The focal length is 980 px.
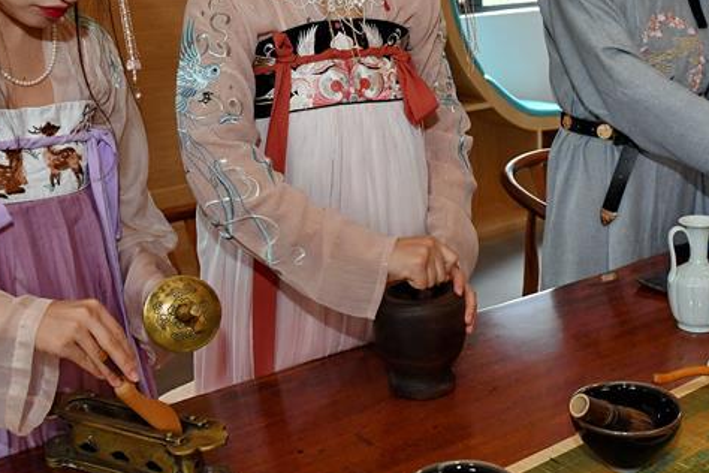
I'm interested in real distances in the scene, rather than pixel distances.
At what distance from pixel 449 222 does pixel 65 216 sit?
0.62 meters

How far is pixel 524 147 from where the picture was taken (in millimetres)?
4722

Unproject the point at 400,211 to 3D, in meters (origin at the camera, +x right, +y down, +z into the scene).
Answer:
(0.08, -0.04, 1.71)

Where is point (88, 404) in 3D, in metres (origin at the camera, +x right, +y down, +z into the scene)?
(-0.31, 0.20, 1.20)

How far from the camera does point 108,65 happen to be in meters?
1.52

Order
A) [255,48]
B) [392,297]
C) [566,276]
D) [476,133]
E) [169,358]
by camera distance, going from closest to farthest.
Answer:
[392,297]
[255,48]
[566,276]
[169,358]
[476,133]

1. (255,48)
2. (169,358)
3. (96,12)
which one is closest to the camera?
(255,48)

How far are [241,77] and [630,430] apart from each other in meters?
0.78

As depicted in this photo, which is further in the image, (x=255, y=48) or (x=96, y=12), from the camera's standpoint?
(x=96, y=12)

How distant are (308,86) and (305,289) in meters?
0.35

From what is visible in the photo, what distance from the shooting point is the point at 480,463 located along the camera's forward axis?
1.02 metres

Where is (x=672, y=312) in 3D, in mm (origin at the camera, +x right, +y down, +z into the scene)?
(498, 119, 1510)

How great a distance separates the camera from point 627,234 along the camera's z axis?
204cm

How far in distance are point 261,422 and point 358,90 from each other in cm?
62

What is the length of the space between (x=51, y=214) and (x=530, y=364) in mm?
705

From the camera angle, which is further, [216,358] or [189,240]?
[189,240]

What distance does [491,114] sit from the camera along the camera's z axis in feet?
14.5

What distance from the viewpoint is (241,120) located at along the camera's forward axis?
4.87 ft

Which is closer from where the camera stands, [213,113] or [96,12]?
[213,113]

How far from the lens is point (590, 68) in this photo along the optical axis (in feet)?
6.42

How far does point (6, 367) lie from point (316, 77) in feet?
2.25

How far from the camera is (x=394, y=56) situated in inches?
66.0

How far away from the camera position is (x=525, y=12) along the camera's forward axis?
5300mm
